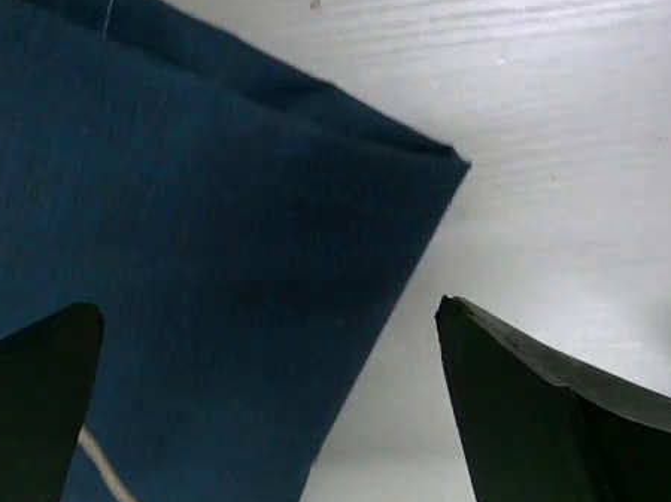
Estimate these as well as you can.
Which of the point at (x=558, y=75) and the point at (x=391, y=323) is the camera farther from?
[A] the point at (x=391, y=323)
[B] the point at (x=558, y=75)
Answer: [A]
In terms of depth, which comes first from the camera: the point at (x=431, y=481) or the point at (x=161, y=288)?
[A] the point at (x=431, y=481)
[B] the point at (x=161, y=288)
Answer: [B]
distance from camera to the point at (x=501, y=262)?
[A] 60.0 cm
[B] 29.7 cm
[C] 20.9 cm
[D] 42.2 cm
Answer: [C]
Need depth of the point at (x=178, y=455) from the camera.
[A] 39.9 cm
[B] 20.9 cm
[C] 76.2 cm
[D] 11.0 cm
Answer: [B]
